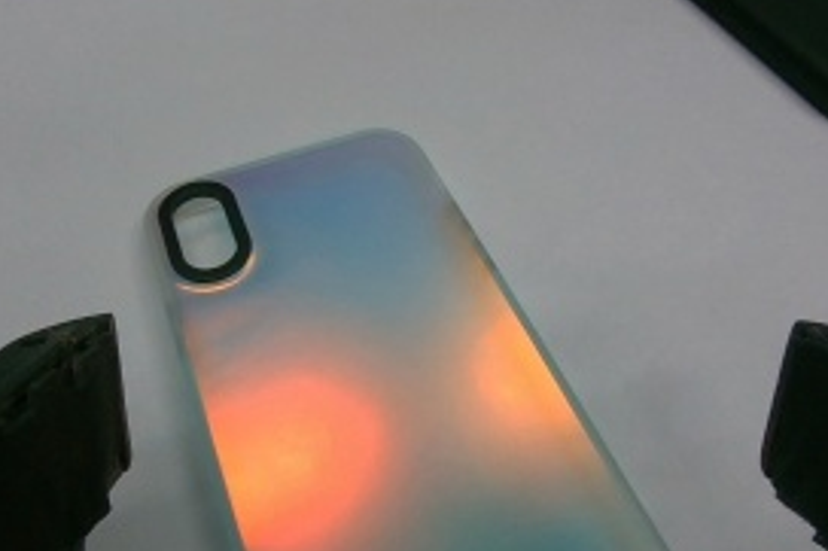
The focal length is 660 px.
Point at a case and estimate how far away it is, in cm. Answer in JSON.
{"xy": [406, 424], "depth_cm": 14.1}
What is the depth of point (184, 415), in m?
0.140
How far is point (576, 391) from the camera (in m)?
0.147
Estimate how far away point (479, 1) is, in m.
0.225
